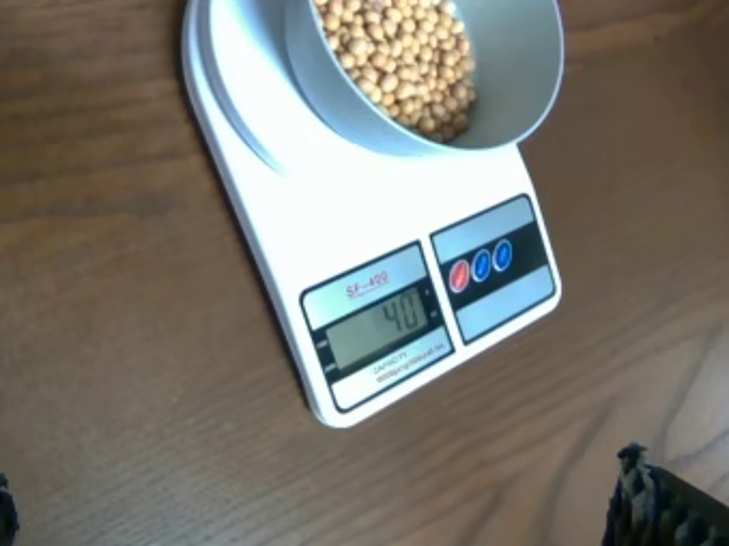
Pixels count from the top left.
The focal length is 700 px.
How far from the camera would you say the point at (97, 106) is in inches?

11.1

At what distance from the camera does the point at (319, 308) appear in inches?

11.6

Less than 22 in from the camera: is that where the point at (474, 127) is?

Yes

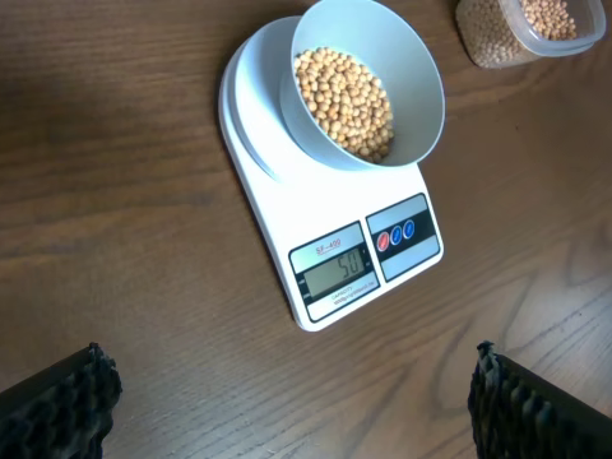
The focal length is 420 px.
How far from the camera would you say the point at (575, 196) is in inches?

19.7

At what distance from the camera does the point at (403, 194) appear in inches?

13.7

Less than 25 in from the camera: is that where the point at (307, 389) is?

Yes

